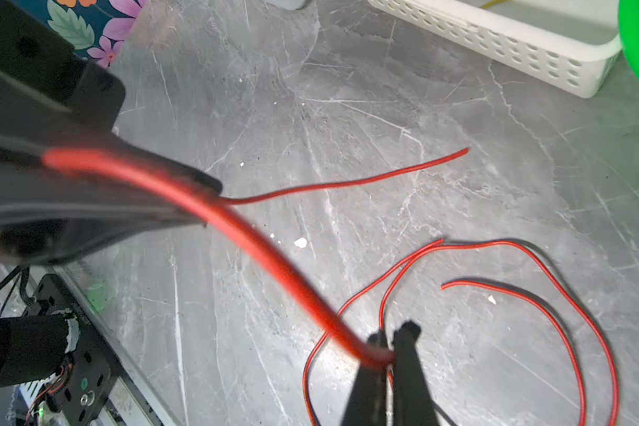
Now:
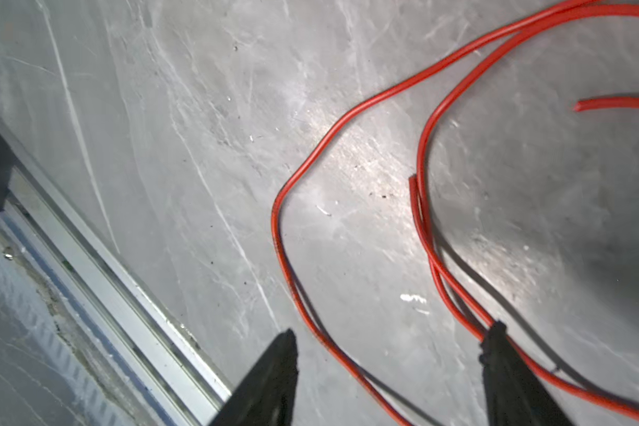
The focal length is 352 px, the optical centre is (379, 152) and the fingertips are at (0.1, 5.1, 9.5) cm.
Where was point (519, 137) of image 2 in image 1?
[423, 304]
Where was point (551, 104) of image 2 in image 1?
[432, 287]
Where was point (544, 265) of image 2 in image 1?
[445, 373]
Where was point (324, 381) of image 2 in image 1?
out of view
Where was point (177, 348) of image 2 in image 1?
out of view
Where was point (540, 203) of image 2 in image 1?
[437, 337]
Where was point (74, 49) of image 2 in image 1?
[189, 287]
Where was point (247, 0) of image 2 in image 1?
[295, 253]
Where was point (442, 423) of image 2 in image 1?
out of view
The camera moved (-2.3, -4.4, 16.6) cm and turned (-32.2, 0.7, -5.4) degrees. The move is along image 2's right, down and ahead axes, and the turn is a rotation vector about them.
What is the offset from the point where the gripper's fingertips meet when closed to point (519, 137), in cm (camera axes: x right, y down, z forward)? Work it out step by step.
Same point in image 1: (423, 304)
Lens distortion: small
Without the rotation = (423, 304) rotated by (32.2, -0.7, 5.4) degrees = (411, 100)
Disparity in x = 411 − 519 = -108 px
Pixels from centre = 411 − 379 = 32 px
Depth = (focal length × move right − pixels from centre × move ahead) / disparity = (352 × (-2.3) − 32 × 16.6) / (-108) = (-809.6 − 531.2) / (-108) = -1340.8 / (-108) = 12.4 cm
Right of the camera = (x − centre x) × depth / focal length = (519 − 379) × 12.4 / 352 = 4.9 cm
Down from the camera = (y − centre y) × depth / focal length = (137 − 152) × 12.4 / 352 = -0.5 cm
Offset = (right, down, depth) − fingertips = (4.9, -0.5, 12.4) − (0.1, 5.1, 9.5) = (4.8, -5.6, 2.9) cm
Between the fingers? no
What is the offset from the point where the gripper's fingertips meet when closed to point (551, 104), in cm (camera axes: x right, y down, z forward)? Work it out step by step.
Same point in image 1: (432, 287)
Lens distortion: small
Without the rotation = (432, 287) rotated by (32.2, -0.7, 5.4) degrees = (422, 86)
Disparity in x = 422 − 551 = -129 px
Pixels from centre = 422 − 379 = 43 px
Depth = (focal length × move right − pixels from centre × move ahead) / disparity = (352 × (-2.3) − 43 × 16.6) / (-129) = (-809.6 − 713.8) / (-129) = -1523.4 / (-129) = 11.8 cm
Right of the camera = (x − centre x) × depth / focal length = (551 − 379) × 11.8 / 352 = 5.8 cm
Down from the camera = (y − centre y) × depth / focal length = (104 − 152) × 11.8 / 352 = -1.6 cm
Offset = (right, down, depth) − fingertips = (5.8, -1.6, 11.8) − (0.1, 5.1, 9.5) = (5.7, -6.7, 2.3) cm
Between the fingers? no
